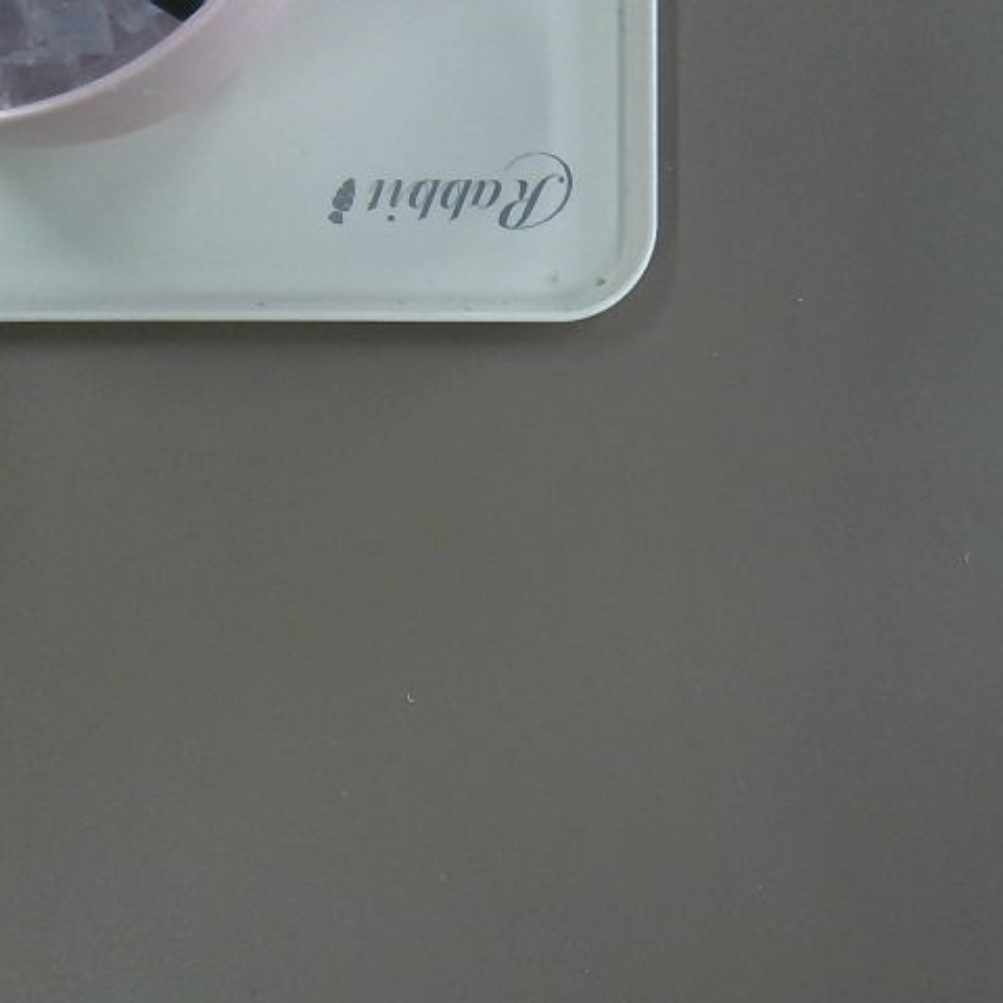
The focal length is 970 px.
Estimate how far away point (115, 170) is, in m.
0.344
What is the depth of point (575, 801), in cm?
35.4
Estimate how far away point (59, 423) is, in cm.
35.0
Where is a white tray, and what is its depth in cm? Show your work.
Position in the image: (471, 105)
Opposite edges: (269, 47), (270, 318)
Size in the image = √((270 - 269)² + (318 - 47)²) = 271 px
Physical size ≈ 9.7 cm
Depth = focal length × physical size / size in the image = 970 × 9.7 / 271 = 34.7 cm
